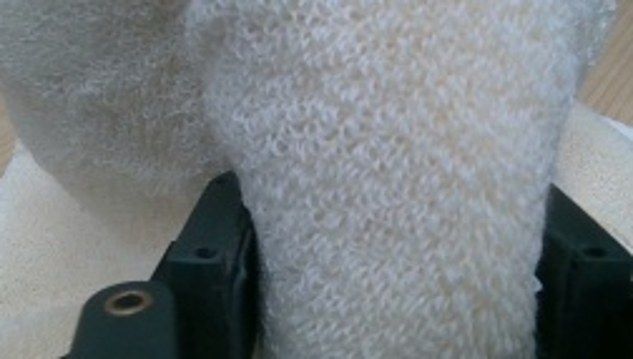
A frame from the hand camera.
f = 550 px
- I'd like the distance from the camera to the towel at column 388, row 129. I need it in cm. Number only.
= 7.2
- The towel at column 388, row 129 from point column 227, row 51, distance in cm? Number only.
= 2.7
- Guess how far point column 413, row 292 is from the lens. I need it in cm. Number only.
= 7.3
- Find the depth of point column 227, row 51. I need it in cm. Number only.
= 8.0
- How far does the camera sit from point column 362, row 342 in cm? Number only.
= 7.4
- What distance separates point column 51, row 202 from the camera in cm? Number only.
= 19.3
- Guess how far point column 254, row 144 is from the lens. I need it in cm. Number only.
= 8.0
- In this photo, does point column 373, row 242 lie less than 5 cm from the point the shot was taken from? Reply YES or NO.
= NO.
